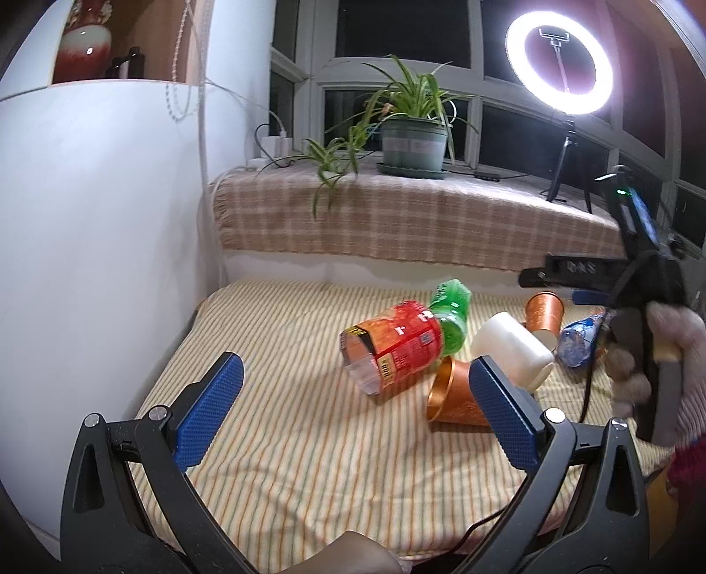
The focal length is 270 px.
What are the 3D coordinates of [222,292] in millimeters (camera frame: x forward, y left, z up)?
(484, 255, -23)

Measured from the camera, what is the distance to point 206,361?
0.319 m

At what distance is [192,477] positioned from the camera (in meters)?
0.176

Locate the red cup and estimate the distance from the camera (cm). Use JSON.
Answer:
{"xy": [391, 347], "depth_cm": 26.6}

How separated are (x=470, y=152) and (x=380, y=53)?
0.601 m

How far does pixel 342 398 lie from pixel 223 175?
45.2 cm

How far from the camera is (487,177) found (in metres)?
0.591

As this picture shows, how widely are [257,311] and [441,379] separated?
0.302m

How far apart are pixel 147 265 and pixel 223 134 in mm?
313

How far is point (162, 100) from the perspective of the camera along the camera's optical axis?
27.1 cm

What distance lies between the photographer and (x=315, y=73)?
907 millimetres

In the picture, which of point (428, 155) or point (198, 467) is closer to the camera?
point (198, 467)

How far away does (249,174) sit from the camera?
1.593ft

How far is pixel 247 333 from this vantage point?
0.379m

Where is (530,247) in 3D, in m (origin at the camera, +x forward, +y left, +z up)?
(0.424, -0.327, 0.062)

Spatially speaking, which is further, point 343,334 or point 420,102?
point 420,102

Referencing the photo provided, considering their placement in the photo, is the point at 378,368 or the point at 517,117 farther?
the point at 517,117

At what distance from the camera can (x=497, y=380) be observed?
0.272ft
